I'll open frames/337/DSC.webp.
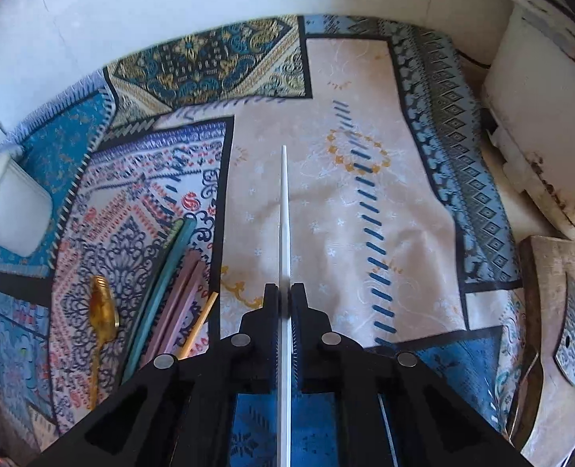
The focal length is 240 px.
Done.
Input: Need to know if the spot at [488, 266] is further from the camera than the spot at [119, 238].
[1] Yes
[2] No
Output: [2]
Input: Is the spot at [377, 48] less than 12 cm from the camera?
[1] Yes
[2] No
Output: [2]
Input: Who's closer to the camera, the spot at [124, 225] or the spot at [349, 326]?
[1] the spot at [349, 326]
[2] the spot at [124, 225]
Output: [1]
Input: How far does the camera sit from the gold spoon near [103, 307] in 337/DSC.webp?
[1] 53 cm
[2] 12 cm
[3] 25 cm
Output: [2]
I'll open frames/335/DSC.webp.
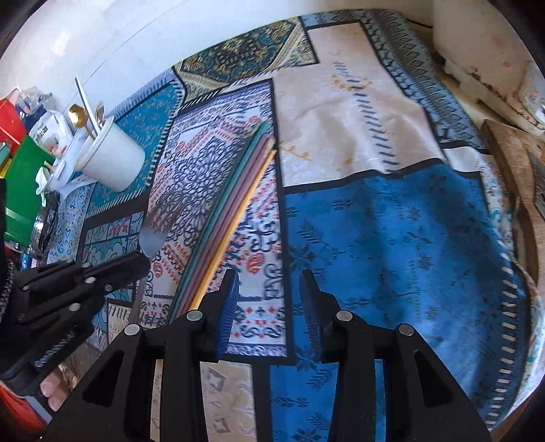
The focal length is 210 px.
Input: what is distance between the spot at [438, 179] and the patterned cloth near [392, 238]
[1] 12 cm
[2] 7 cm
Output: [2]
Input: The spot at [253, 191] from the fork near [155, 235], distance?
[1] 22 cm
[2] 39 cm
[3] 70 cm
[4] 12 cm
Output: [4]
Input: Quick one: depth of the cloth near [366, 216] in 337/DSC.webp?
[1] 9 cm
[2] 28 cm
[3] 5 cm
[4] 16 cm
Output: [4]
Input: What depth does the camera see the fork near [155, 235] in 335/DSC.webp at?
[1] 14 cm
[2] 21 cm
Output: [2]
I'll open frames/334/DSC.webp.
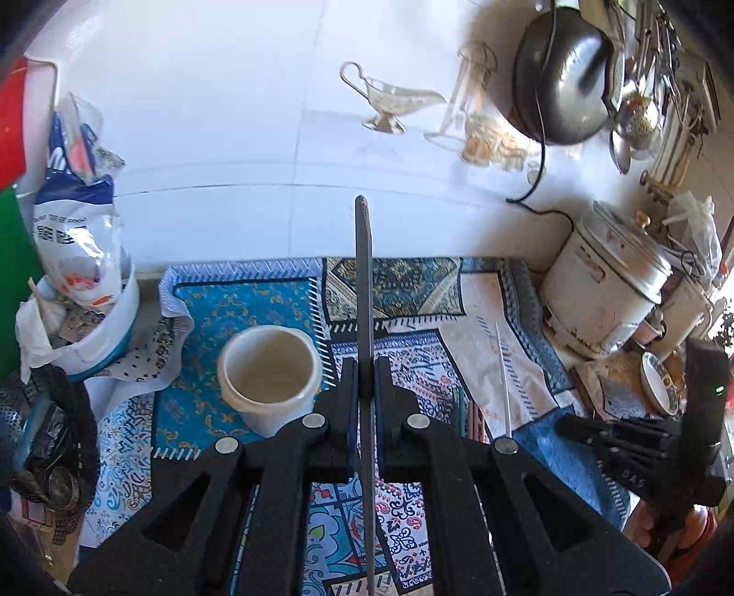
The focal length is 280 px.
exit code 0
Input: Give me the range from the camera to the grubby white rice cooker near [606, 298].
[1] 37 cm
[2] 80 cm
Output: [1]
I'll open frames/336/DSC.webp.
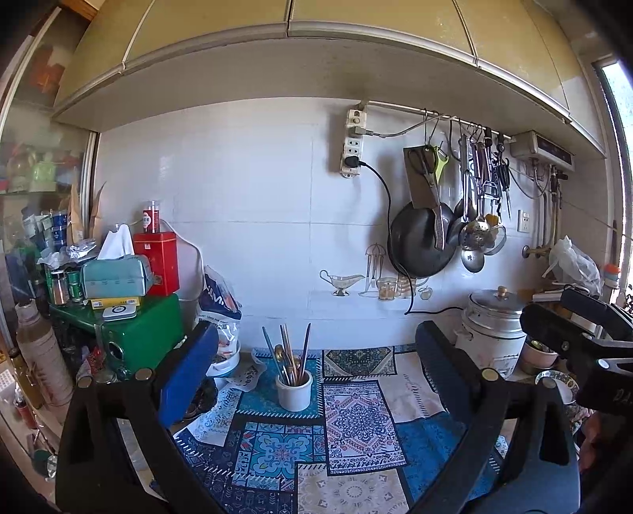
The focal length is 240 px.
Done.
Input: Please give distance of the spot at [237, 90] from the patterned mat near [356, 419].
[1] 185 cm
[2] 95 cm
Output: [2]
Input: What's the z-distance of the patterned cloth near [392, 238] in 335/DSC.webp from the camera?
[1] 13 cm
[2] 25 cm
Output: [1]
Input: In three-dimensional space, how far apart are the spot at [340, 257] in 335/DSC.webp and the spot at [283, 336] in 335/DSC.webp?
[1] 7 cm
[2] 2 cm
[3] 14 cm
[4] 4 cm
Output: [1]
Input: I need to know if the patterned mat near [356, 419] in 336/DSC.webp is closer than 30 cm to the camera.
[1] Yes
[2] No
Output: [2]
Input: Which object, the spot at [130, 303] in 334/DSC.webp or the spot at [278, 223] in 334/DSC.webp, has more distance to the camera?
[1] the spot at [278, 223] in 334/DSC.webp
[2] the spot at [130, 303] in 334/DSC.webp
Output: [1]
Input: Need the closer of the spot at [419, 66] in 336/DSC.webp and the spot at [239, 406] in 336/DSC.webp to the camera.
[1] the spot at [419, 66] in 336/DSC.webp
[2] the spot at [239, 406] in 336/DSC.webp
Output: [1]
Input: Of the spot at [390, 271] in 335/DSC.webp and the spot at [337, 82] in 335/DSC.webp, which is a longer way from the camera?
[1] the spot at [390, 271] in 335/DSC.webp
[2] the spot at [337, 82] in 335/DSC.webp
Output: [2]
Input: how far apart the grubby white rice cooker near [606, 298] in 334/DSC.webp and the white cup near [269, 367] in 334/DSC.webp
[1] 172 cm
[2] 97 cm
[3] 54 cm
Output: [3]
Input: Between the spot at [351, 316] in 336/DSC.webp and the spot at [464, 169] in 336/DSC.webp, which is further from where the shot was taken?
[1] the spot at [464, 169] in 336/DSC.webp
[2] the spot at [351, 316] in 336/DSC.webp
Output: [2]
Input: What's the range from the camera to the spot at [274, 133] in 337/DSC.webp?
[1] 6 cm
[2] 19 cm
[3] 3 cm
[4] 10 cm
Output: [2]
